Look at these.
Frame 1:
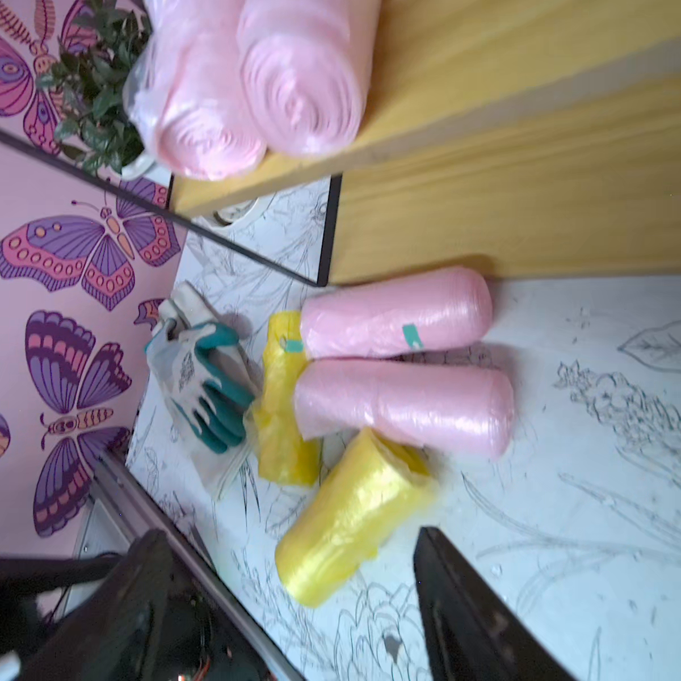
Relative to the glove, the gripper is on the right.
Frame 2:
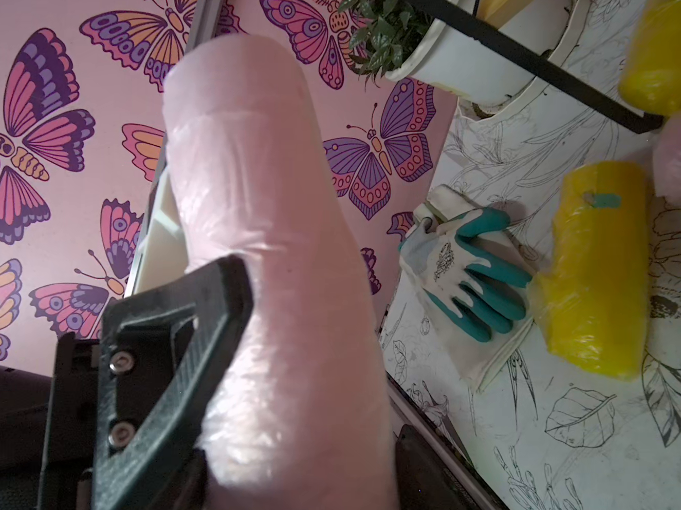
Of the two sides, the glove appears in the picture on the right.
